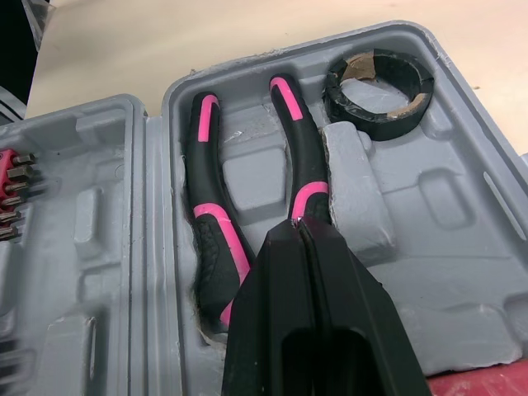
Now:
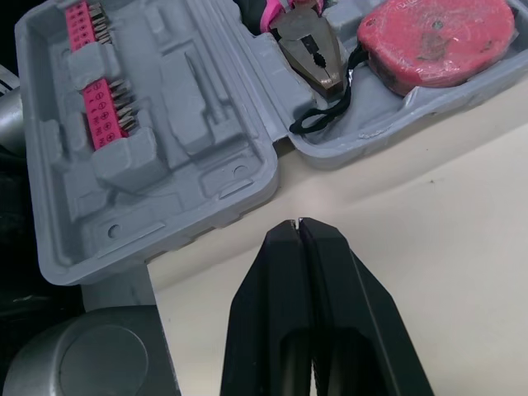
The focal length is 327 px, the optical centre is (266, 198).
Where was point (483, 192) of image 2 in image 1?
out of view
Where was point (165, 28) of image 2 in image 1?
[94, 237]
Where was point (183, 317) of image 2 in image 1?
out of view
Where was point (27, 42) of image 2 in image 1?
out of view
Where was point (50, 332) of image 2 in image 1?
out of view
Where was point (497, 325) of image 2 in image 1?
out of view
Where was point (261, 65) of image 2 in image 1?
out of view
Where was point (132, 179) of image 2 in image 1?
out of view
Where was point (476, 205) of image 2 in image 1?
out of view
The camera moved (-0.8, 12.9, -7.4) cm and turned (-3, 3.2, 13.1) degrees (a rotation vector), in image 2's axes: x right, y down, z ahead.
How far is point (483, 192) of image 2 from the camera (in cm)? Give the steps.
In image 1: out of view, so can't triangulate
Depth by eye ≈ 13.5 cm
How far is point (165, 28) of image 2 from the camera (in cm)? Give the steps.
In image 1: (94, 237)
Lens distortion: small
With the camera's turn undone = (94, 237) rotated by (3, -3.2, -13.1) degrees = (83, 262)
Disparity in y = 262 − 28 = 234 px
Pixels from centre = 262 − 198 = 64 px
Depth = (focal length × move down − pixels from centre × move ahead) ÷ disparity = (327 × 12.9 − 64 × (-7.4)) ÷ 234 = (4218.3 − (-473.6)) ÷ 234 = 4691.9 ÷ 234 = 20.1 cm
